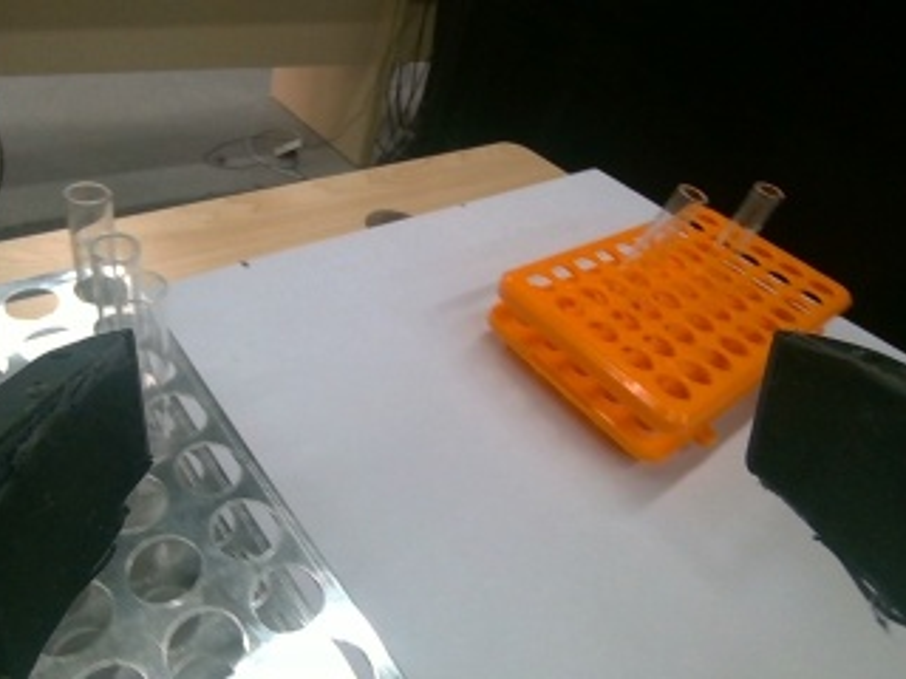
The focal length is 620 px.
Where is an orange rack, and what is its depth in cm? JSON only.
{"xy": [644, 332], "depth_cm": 33.0}
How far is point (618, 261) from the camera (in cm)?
38.4
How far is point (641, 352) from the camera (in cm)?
31.8
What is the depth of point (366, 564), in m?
0.252
